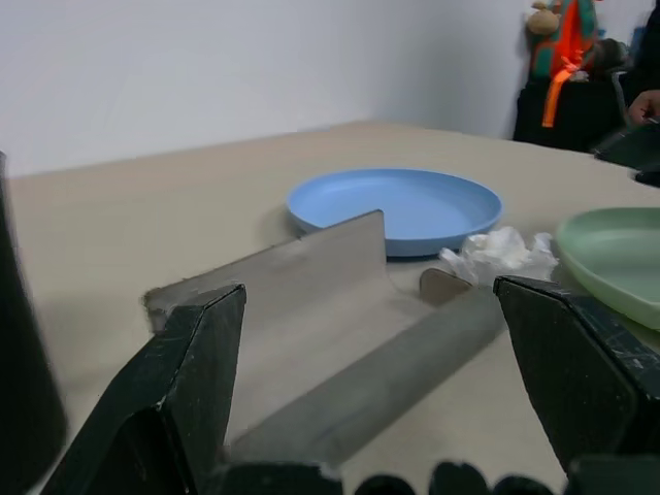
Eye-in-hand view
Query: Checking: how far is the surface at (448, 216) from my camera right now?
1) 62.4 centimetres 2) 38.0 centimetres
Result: 2
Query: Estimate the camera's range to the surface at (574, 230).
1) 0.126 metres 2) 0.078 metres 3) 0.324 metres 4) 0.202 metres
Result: 3
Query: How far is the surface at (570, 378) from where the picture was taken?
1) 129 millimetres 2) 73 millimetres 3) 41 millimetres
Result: 2
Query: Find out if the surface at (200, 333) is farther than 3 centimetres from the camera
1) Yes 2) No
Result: 1
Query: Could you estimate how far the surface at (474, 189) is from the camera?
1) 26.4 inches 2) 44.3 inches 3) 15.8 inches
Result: 3
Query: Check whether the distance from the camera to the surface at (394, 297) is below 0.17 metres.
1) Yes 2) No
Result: 2
